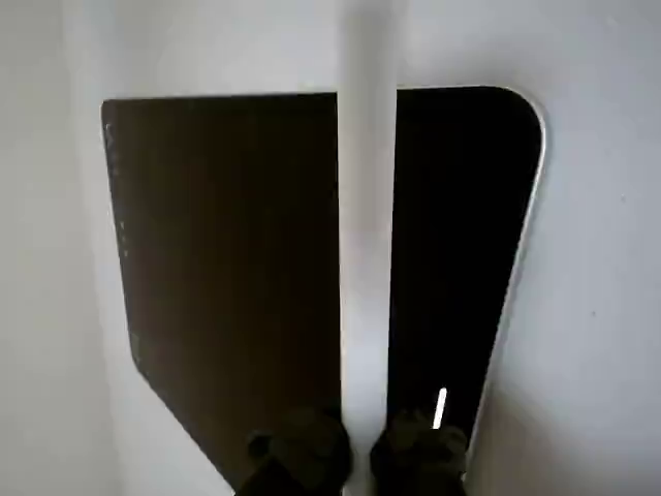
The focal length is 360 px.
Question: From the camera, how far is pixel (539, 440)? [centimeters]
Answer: about 7.5 centimeters

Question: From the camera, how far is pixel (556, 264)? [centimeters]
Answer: about 6.6 centimeters

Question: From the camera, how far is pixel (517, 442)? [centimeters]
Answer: about 7.8 centimeters

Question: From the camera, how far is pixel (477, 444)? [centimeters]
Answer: about 8.6 centimeters

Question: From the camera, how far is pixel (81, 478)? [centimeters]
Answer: about 48.3 centimeters

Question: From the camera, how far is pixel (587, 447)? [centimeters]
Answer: about 6.8 centimeters

